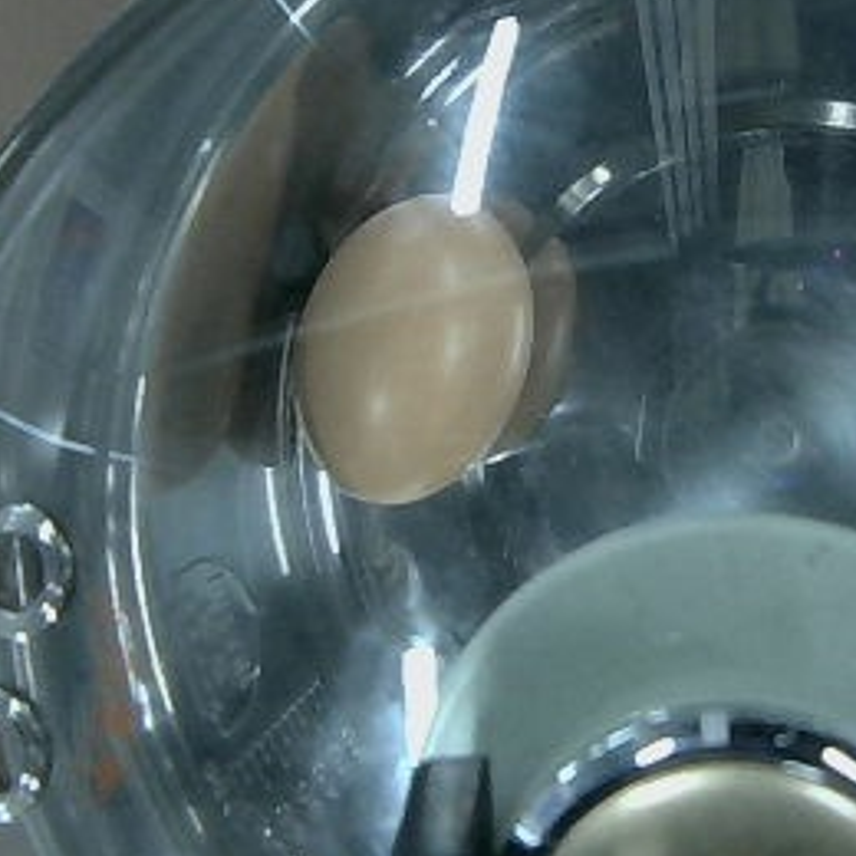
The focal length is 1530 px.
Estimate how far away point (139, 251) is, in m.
0.226
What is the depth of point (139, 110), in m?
0.213
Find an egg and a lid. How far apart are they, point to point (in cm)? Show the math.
Egg: at (416, 330), depth ~ 27.1 cm
Lid: at (225, 357), depth ~ 25.1 cm
Gap in the image plane ~ 2.9 cm
Depth gap = 27.1 - 25.1 = 2.0 cm
Straight-line distance = sqrt(gap in the image plane**2 + depth gap**2) = sqrt(2.9**2 + 2.0**2) = 3.5 cm
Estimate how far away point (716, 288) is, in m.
0.283
